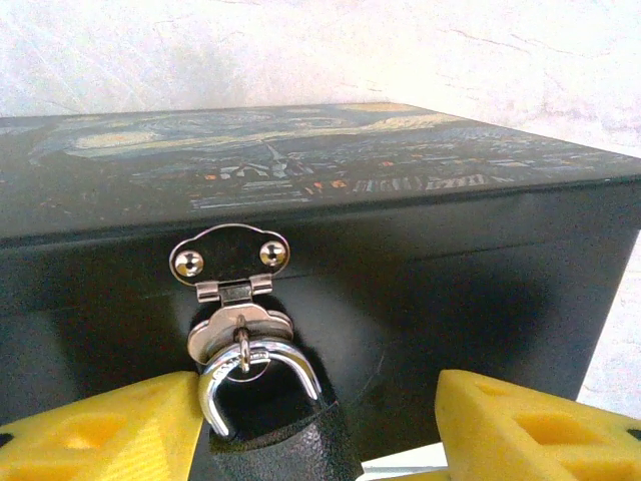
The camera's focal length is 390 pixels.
> When you look at this picture and think about how far things are from the camera, which would you say is nearer, the tiny blackish padlock at pixel 281,445 or the spot at pixel 185,29? Reply in plain English.
The tiny blackish padlock at pixel 281,445 is closer.
> Estimate how far from the lens the spot at pixel 18,274 is. Reply in plain English.
I'd estimate 6.9 centimetres.
> Tell me: the dark rectangular box at pixel 481,272 or the small silvery metal hasp at pixel 231,263, which is nearer the camera? Reply in plain English.
I'd say the small silvery metal hasp.
